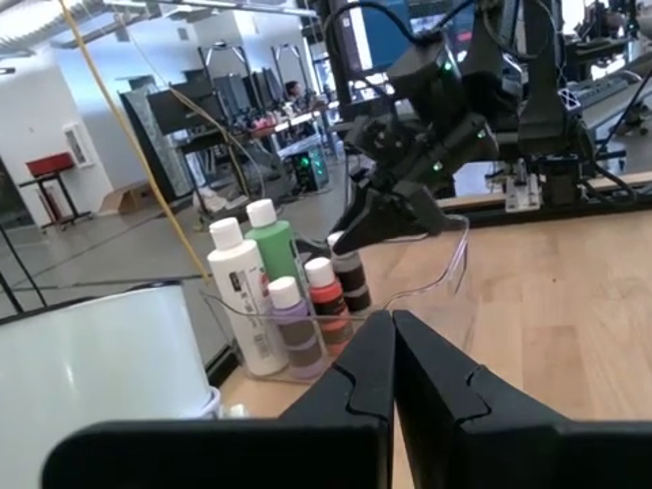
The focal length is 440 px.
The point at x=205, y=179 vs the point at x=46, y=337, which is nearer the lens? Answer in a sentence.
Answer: The point at x=46, y=337 is closest.
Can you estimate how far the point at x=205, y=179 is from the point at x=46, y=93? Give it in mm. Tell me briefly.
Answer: Close to 2337mm.
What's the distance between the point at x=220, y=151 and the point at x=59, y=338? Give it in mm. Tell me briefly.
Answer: About 4776mm apart.
